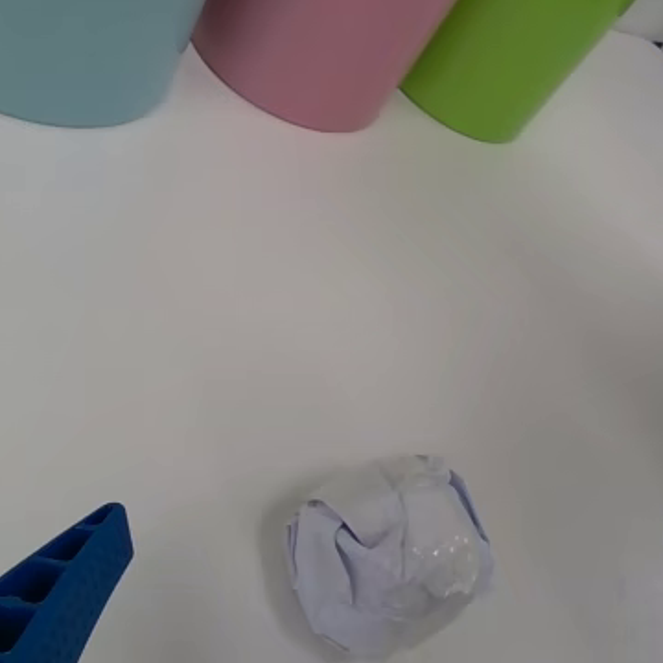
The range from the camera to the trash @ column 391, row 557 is 10 inches.
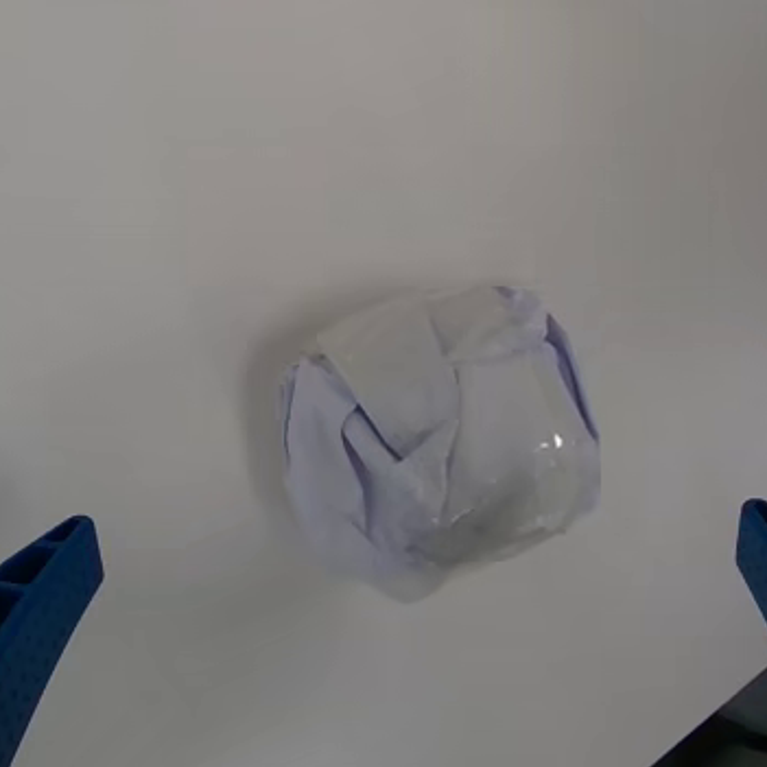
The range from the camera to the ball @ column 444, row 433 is 7 inches.
